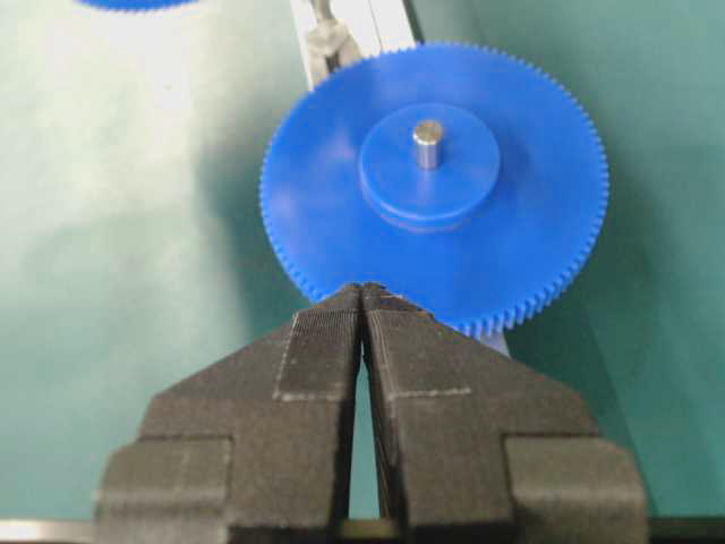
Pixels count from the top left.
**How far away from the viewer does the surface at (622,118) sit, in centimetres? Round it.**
38 cm

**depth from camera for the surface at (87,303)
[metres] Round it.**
0.36 m

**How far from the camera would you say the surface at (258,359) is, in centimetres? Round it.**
11 cm

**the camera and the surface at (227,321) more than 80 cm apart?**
no

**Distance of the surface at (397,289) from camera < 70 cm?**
yes

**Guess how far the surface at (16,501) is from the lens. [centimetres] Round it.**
32 cm

